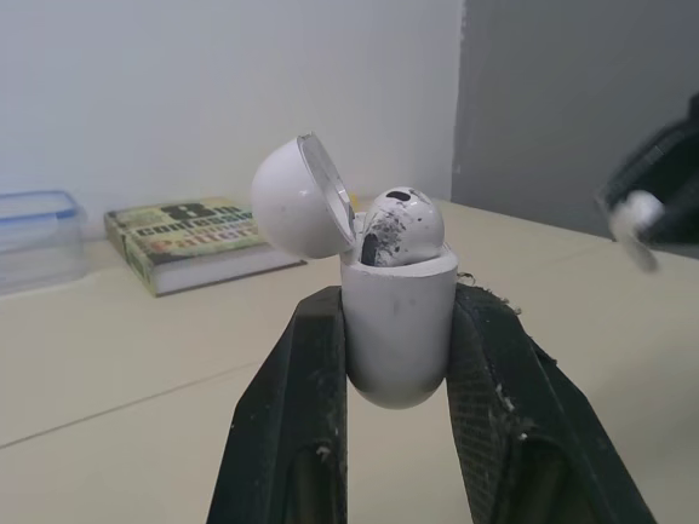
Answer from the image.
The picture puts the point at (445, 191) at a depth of 37.7 in.
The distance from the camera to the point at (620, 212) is 5.7 in.
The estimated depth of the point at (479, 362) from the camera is 2.7 in.
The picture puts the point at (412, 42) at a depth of 31.9 in.
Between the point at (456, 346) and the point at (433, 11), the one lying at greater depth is the point at (433, 11).
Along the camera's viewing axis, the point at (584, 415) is 2.4 in out.
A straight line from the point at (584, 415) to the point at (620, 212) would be 4.1 in long.
